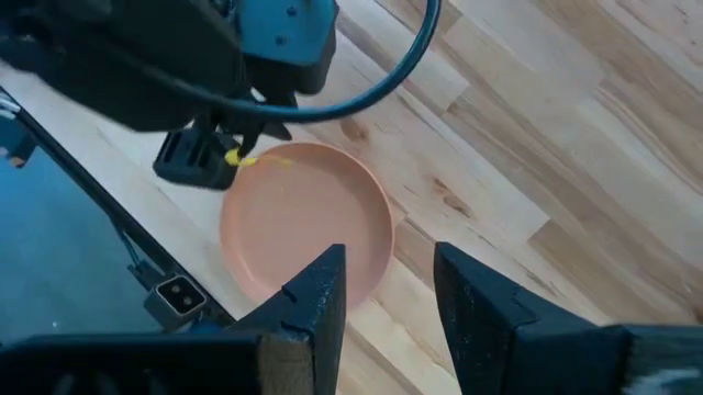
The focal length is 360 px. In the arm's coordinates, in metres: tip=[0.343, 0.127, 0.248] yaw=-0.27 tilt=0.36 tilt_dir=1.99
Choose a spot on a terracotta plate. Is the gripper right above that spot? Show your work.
Terracotta plate: pixel (305, 203)
Where the gripper would land: (429, 197)
Error right in the picture ≈ -0.131 m
Error up in the picture ≈ -0.009 m
Picture right, in the arm's axes = (cos(yaw), sin(yaw)) = (cos(-0.27), sin(-0.27)) = (0.964, -0.267)
Picture up, in the arm's axes = (-sin(yaw), cos(yaw)) = (0.267, 0.964)
Move = error right × picture right + error up × picture up = -0.131 × (0.964, -0.267) + (-0.009) × (0.267, 0.964) = (-0.129, 0.026) m
Target = tip + move = (0.343, 0.127) + (-0.129, 0.026) = (0.214, 0.153) m
Distance to move = √((-0.129)² + 0.026²) = 0.132 m
Lined up (within 0.02 m)? 0.132 ≥ 0.02, so no
